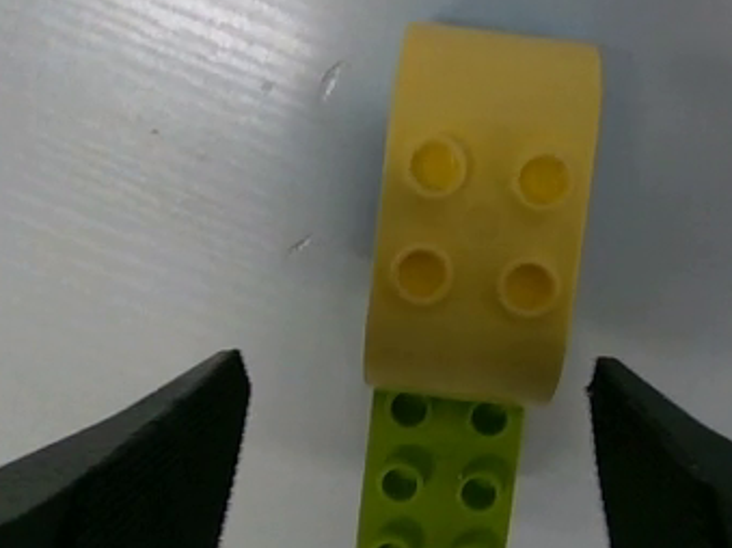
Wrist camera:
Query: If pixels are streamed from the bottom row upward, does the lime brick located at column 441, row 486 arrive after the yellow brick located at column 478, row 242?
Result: no
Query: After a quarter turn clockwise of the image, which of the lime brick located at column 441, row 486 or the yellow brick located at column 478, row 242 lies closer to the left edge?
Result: the lime brick
